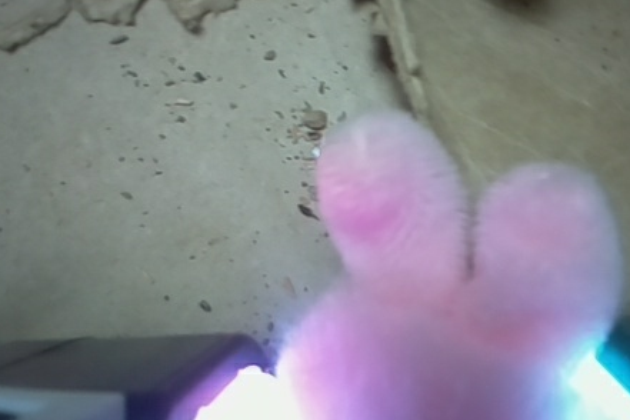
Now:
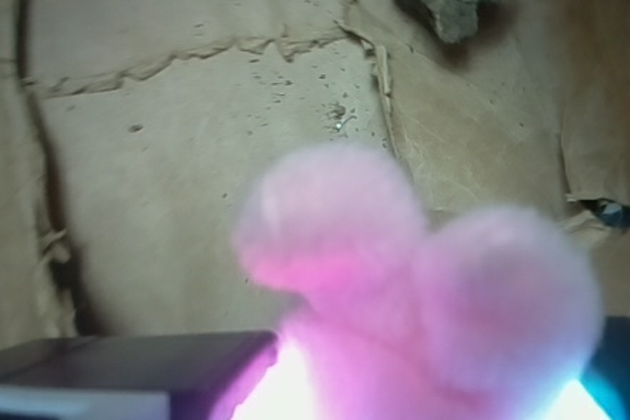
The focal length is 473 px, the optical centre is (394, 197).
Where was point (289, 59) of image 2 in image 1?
[194, 27]
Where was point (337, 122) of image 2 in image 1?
[314, 145]
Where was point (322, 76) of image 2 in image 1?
[269, 55]
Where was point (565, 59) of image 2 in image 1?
out of view
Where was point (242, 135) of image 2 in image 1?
[107, 206]
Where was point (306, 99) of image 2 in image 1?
[243, 106]
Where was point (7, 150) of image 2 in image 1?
out of view
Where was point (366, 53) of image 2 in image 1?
out of view
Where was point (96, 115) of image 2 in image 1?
out of view
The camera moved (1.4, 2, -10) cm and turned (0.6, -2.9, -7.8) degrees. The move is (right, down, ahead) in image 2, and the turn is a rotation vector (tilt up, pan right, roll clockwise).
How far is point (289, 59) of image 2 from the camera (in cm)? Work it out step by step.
Same point in image 1: (194, 27)
Lens distortion: small
With the camera's turn undone = (194, 27) rotated by (-0.6, 2.9, 7.8) degrees = (246, 12)
Disparity in y = 12 - 59 = -47 px
Pixels from centre = 12 - 197 = -185 px
Depth = (focal length * move down - pixels from centre * move ahead) / disparity = (473 * 2 - (-185) * (-10)) / (-47) = (946 - 1850) / (-47) = -904 / (-47) = 19.2 cm
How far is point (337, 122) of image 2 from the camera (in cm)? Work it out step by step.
Same point in image 1: (314, 145)
Lens distortion: small
With the camera's turn undone = (314, 145) rotated by (-0.6, 2.9, 7.8) degrees = (346, 142)
Disparity in y = 142 - 122 = 20 px
Pixels from centre = 142 - 197 = -55 px
Depth = (focal length * move down - pixels from centre * move ahead) / disparity = (473 * 2 - (-55) * (-10)) / 20 = (946 - 550) / 20 = 396 / 20 = 19.8 cm
